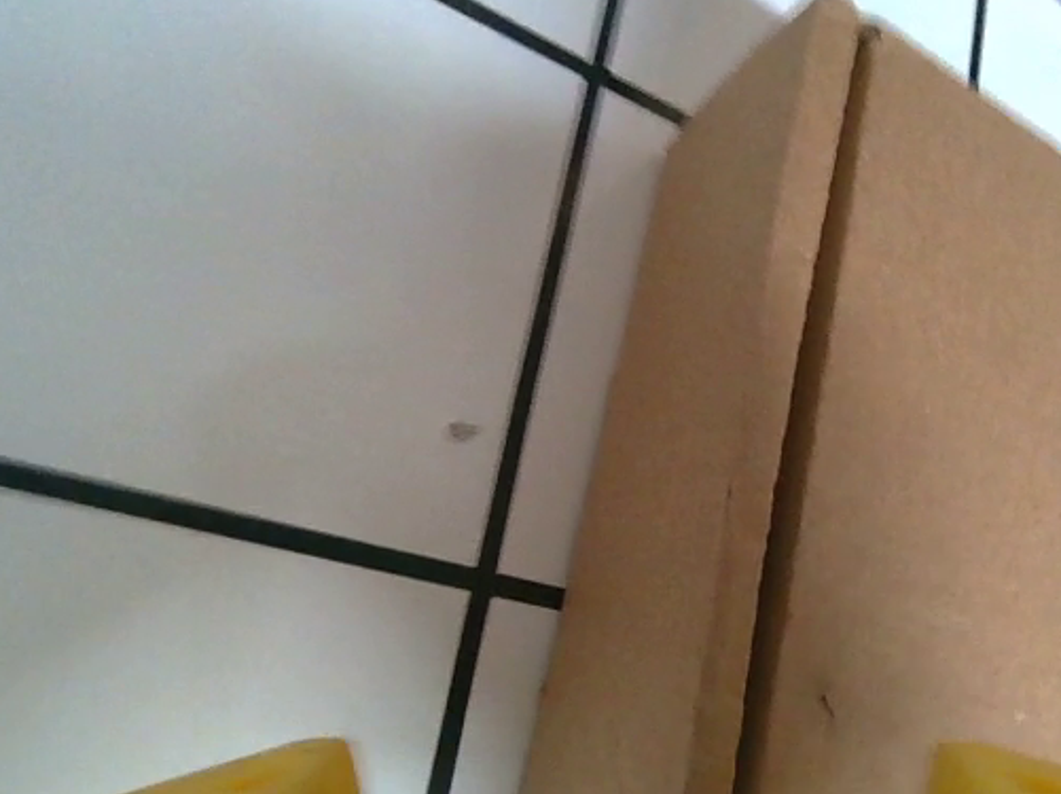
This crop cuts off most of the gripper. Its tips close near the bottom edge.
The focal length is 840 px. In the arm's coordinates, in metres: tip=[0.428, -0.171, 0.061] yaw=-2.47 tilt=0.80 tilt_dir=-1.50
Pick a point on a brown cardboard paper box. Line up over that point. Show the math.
Brown cardboard paper box: at (1040, 530)
Spot straight below the gripper: (484, 731)
Offset right in the image ≈ 0.066 m
Offset up in the image ≈ 0.032 m
Image right, in the arm's axes = (cos(yaw), sin(yaw)) = (cos(-2.47), sin(-2.47)) = (-0.783, -0.622)
Image up, in the arm's axes = (-sin(yaw), cos(yaw)) = (0.622, -0.783)
Move = offset right × image right + offset up × image up = 0.066 × (-0.783, -0.622) + 0.032 × (0.622, -0.783) = (-0.032, -0.066) m
Goal = tip + move = (0.428, -0.171) + (-0.032, -0.066) = (0.396, -0.237) m
Distance to move = √((-0.032)² + (-0.066)²) = 0.073 m
Lined up already (within 0.02 m)? 0.073 ≥ 0.02, so no
